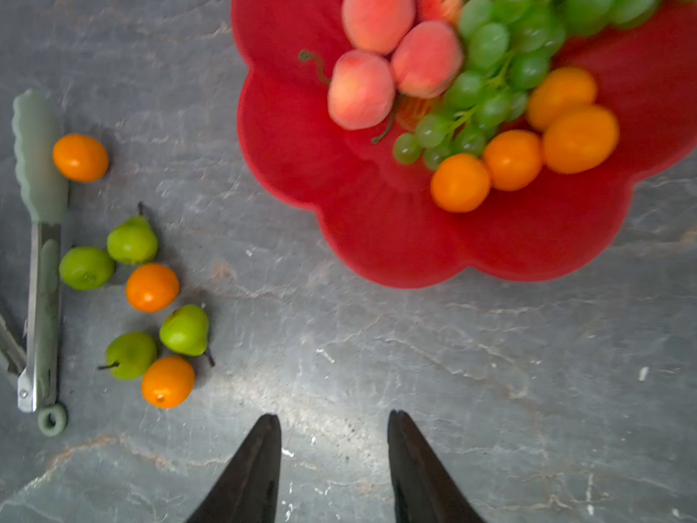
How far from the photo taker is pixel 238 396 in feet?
0.721

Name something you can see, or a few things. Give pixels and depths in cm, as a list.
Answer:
- bowl [376,236]: 17.7 cm

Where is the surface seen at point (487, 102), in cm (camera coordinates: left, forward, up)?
(-7.9, 17.3, 8.5)

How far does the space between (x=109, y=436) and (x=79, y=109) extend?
25.3 cm

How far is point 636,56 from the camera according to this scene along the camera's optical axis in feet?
0.551

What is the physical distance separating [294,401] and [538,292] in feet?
0.608

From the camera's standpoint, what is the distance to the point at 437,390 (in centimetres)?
20.9

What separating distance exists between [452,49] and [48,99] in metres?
0.321

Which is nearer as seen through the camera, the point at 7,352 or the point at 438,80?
the point at 438,80

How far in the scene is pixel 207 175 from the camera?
223 mm

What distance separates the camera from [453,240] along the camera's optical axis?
6.88 inches

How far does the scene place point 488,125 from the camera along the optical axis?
0.178m

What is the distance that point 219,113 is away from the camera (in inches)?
8.76

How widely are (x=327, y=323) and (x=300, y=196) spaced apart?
91 millimetres

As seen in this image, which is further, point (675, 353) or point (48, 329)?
point (48, 329)

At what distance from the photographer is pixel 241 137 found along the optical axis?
0.548 feet

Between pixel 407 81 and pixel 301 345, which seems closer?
pixel 407 81

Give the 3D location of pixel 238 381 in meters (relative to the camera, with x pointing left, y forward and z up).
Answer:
(0.084, 0.220, -0.085)
